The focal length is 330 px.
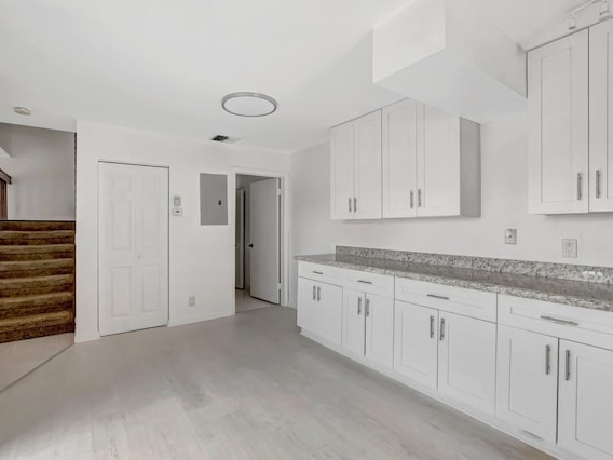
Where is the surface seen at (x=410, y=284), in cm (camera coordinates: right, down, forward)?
(79, 41, 254)

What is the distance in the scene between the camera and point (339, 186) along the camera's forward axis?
377 centimetres

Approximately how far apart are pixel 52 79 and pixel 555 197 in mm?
3685

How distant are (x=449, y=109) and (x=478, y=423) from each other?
2128 millimetres

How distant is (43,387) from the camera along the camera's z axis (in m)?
2.57

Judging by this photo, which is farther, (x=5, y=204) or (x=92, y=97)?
(x=5, y=204)

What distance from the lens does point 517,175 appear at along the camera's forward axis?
252 cm

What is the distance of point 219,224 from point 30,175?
429 centimetres

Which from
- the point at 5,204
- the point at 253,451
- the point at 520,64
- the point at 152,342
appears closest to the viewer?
the point at 253,451

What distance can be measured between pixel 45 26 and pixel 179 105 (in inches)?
50.1

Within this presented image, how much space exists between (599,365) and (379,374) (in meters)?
1.56

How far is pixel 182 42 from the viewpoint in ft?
6.73

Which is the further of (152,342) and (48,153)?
(48,153)

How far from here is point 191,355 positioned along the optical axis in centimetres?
320

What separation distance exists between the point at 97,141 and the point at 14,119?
81 cm

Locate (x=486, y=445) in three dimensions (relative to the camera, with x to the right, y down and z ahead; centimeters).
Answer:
(103, 123, 193)

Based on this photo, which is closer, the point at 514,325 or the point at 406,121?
the point at 514,325

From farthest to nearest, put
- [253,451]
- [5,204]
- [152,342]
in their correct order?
[5,204] > [152,342] > [253,451]

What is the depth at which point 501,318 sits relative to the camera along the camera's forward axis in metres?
1.99

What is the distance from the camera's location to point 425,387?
2.47m

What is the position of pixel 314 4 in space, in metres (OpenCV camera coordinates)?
(0.04, -1.17, 1.72)

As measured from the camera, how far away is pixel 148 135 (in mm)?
3960

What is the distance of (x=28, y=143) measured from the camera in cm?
599
